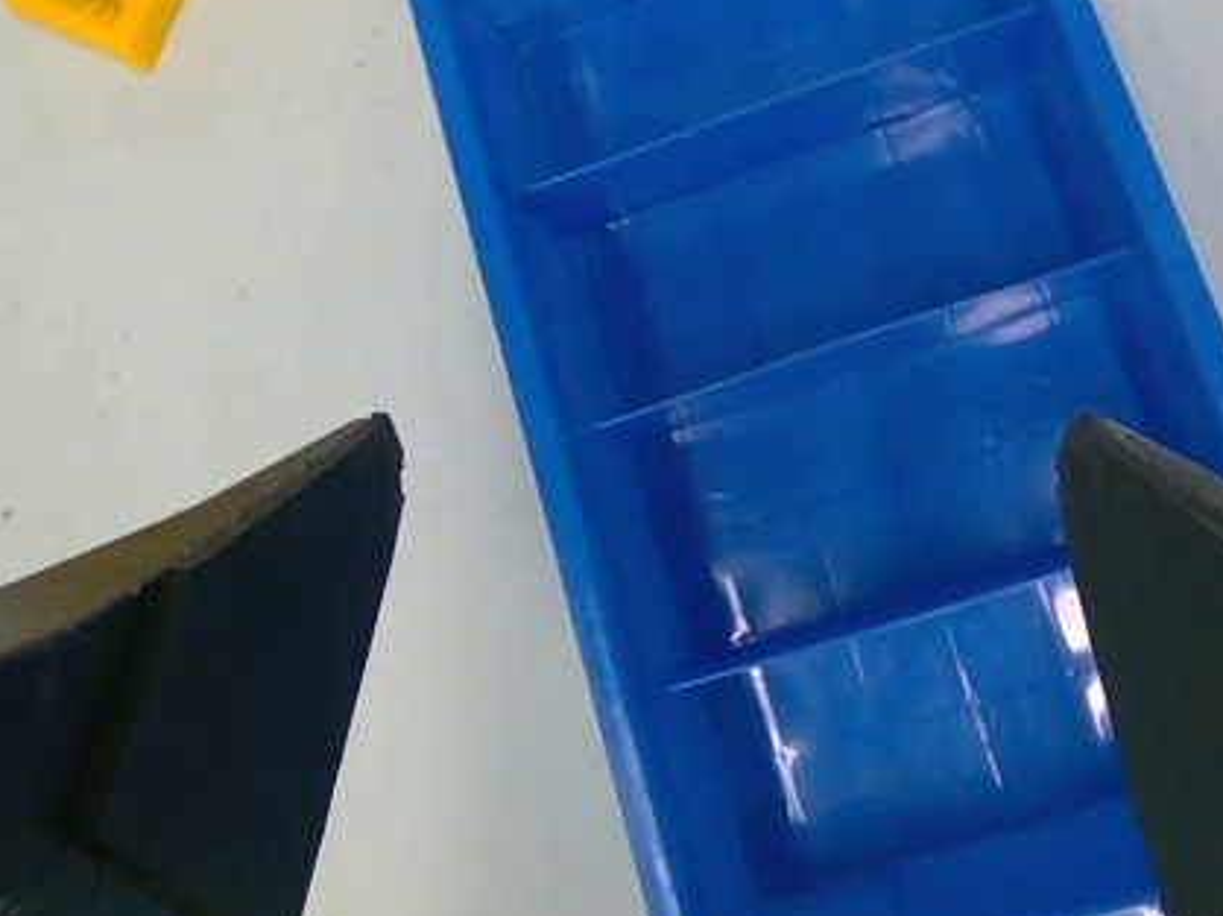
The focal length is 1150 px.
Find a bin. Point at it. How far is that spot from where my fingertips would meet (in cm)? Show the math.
Where the fingertips would meet: at (726, 438), depth ≈ 14.9 cm
Bin: at (855, 361), depth ≈ 38.8 cm
Ahead = object depth - fingertip depth = 38.8 - 14.9 = 23.9 cm
Right of the fingertips ≈ 4.2 cm
Down from the fingertips ≈ 0.1 cm
Total distance = sqrt(ahead^2 + right^2 + down^2) = sqrt(23.9^2 + 4.2^2 + 0.1^2) = 24.3 cm
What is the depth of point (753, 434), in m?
0.403
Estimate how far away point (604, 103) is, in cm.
43.3
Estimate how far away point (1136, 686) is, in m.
0.122
